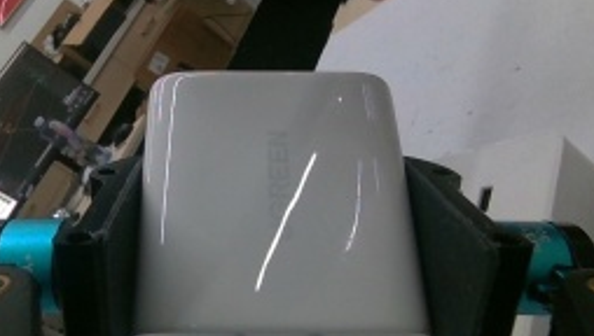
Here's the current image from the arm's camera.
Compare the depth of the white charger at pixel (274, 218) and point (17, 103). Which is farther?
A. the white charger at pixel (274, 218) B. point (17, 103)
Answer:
B.
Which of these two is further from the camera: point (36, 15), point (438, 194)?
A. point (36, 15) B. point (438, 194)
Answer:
A.
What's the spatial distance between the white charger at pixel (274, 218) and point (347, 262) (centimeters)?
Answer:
1.5cm
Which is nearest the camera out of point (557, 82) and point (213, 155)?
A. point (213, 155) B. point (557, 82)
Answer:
A.
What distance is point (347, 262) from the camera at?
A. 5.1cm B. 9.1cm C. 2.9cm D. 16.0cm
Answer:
B.
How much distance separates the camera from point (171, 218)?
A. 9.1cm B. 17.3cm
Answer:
A.
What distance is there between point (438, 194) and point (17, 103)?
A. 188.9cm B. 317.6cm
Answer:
A.
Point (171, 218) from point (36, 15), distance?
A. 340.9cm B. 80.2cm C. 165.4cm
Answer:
A.
